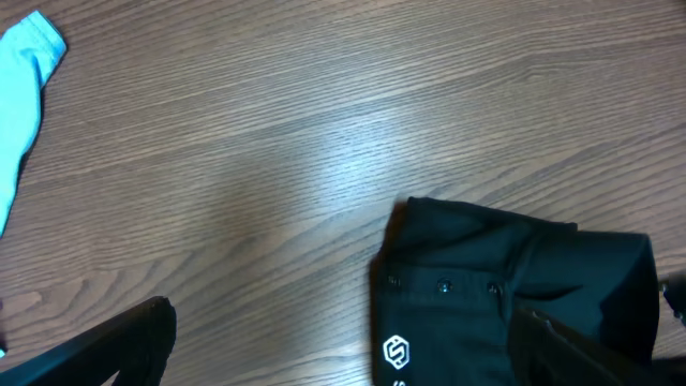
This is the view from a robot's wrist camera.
Ignoring sideways offset, the cloth @ (32, 43) is ahead of the fingertips along the gripper's axis by 23.4 centimetres.
The alignment correction needed for the cloth @ (32, 43) in the gripper frame is 25.3 centimetres to the left and 5.9 centimetres up.
